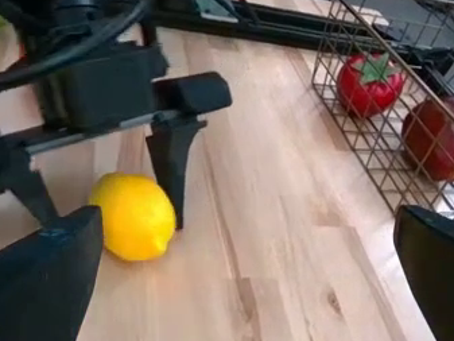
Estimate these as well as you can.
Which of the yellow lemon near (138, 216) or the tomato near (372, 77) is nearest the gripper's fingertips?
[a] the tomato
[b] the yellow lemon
[b] the yellow lemon

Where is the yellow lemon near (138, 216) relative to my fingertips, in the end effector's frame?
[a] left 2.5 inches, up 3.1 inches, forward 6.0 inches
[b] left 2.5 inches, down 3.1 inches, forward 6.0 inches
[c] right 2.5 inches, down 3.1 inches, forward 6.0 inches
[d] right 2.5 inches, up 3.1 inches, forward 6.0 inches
[b] left 2.5 inches, down 3.1 inches, forward 6.0 inches

